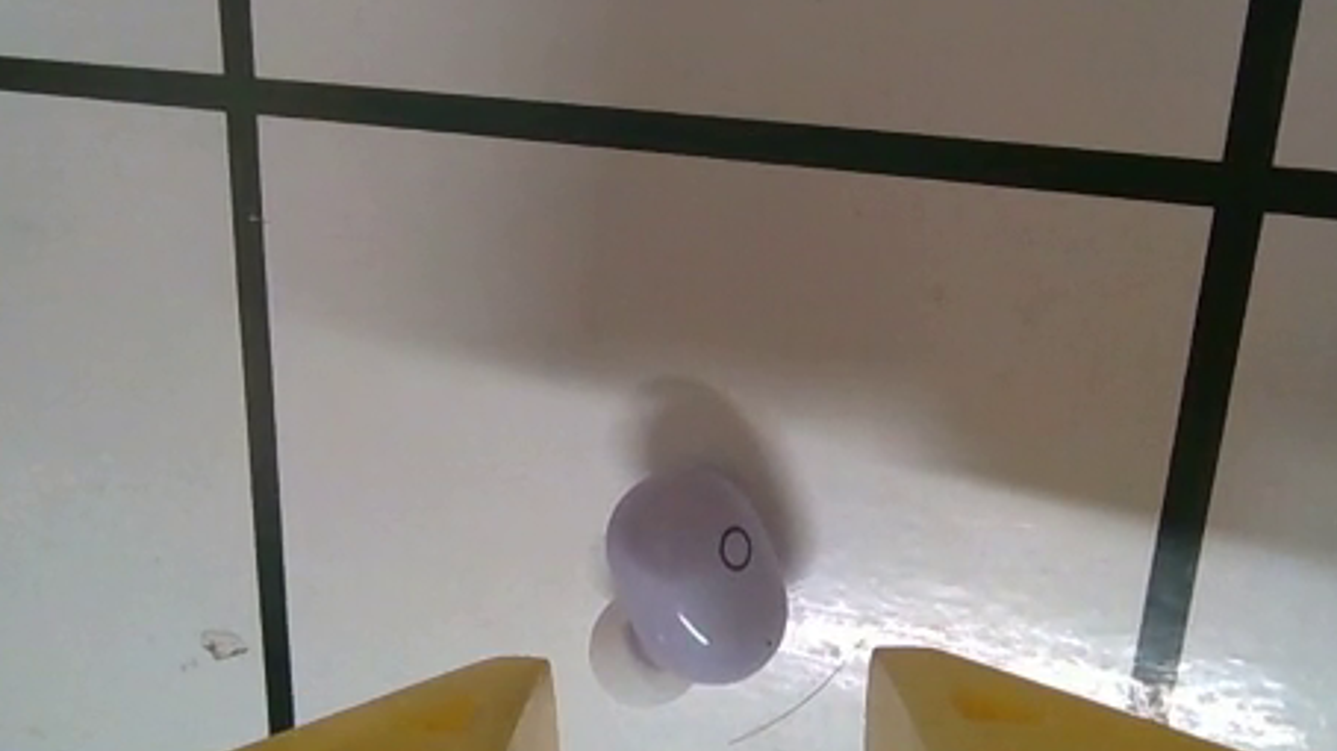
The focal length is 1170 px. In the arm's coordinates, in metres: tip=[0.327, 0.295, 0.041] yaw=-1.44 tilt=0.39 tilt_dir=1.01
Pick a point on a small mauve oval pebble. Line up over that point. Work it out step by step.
Small mauve oval pebble: pixel (696, 566)
Spot straight below the gripper: (773, 596)
Gap right in the picture ≈ -0.007 m
Gap up in the picture ≈ 0.003 m
Picture right, in the arm's axes = (cos(yaw), sin(yaw)) = (cos(-1.44), sin(-1.44)) = (0.130, -0.991)
Picture up, in the arm's axes = (-sin(yaw), cos(yaw)) = (0.991, 0.130)
Move = gap right * picture right + gap up * picture up = -0.007 * (0.130, -0.991) + 0.003 * (0.991, 0.130) = (0.002, 0.007) m
Target = tip + move = (0.327, 0.295) + (0.002, 0.007) = (0.329, 0.302) m
Distance to move = sqrt(0.002^2 + 0.007^2) = 0.007 m
Lined up before moving (within 0.02 m)? 0.007 < 0.02, so yes
